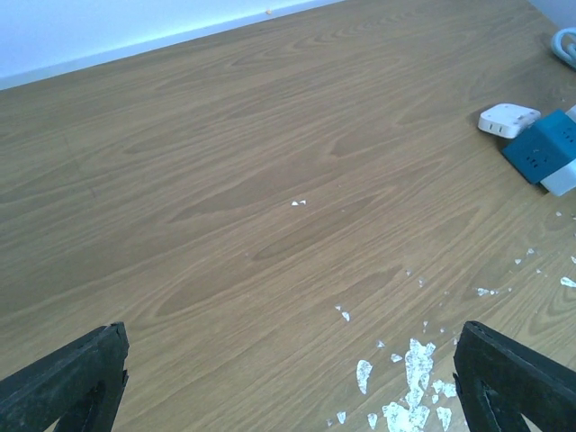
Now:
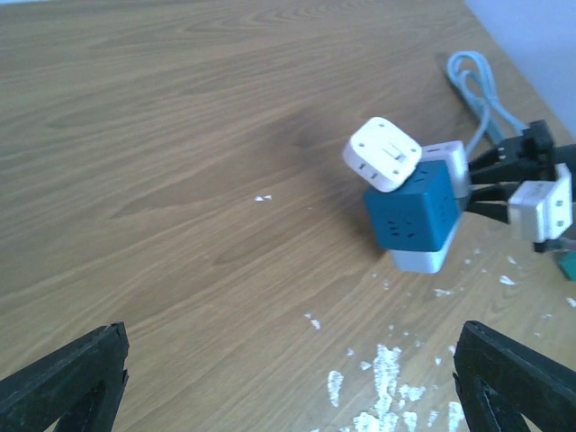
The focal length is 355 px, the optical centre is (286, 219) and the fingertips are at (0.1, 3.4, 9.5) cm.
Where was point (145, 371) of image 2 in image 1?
[192, 346]
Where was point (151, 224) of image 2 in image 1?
[201, 226]
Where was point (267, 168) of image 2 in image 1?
[304, 176]
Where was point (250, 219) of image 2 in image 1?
[287, 221]
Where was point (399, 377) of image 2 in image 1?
[432, 372]
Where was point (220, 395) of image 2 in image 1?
[254, 372]
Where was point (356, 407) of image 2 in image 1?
[386, 396]
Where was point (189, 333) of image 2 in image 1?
[229, 317]
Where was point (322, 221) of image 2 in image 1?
[356, 222]
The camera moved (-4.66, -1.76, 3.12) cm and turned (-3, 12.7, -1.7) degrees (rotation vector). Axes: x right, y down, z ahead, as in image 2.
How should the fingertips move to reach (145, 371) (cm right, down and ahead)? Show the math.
Match in image 1: (192, 346)
Lens distortion: small
Corrected for the turn = (192, 346) rotated by (3, -12.7, 1.7) degrees = (100, 331)
Parallax in x = 100 − 145 = -45 px
Pixels from centre = 100 − 286 = -186 px
Depth = (focal length × move right − pixels from centre × move ahead) ÷ parallax = (355 × (-4.66) − (-186) × 3.12) ÷ (-45) = (-1654.3 − (-580.32)) ÷ (-45) = -1073.98 ÷ (-45) = 23.9 cm
Right of the camera ≈ -9.6 cm
Down from the camera ≈ 10.3 cm
Offset = (right, down, depth) − fingertips = (-9.6, 10.3, 23.9) − (0.1, 3.4, 9.5) = (-9.7, 6.9, 14.4) cm
If I closed now, would that point be between the fingertips? no
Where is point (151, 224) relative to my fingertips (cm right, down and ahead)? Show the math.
Match in image 1: (201, 226)
Lens distortion: small
Corrected for the turn = (201, 226) rotated by (3, -12.7, 1.7) degrees = (112, 203)
Parallax in x = 112 − 151 = -39 px
Pixels from centre = 112 − 286 = -174 px
Depth = (focal length × move right − pixels from centre × move ahead) ÷ parallax = (355 × (-4.66) − (-174) × 3.12) ÷ (-39) = (-1654.3 − (-542.88)) ÷ (-39) = -1111.42 ÷ (-39) = 28.5 cm
Right of the camera = (x − centre x) × depth ÷ focal length = (151 − 286) × 28.5 ÷ 355 = -10.8 cm
Down from the camera = (y − centre y) × depth ÷ focal length = (224 − 219) × 28.5 ÷ 355 = 0.4 cm
Offset = (right, down, depth) − fingertips = (-10.8, 0.4, 28.5) − (0.1, 3.4, 9.5) = (-10.9, -3.0, 19.0) cm
If I closed now, would that point be between the fingertips? no
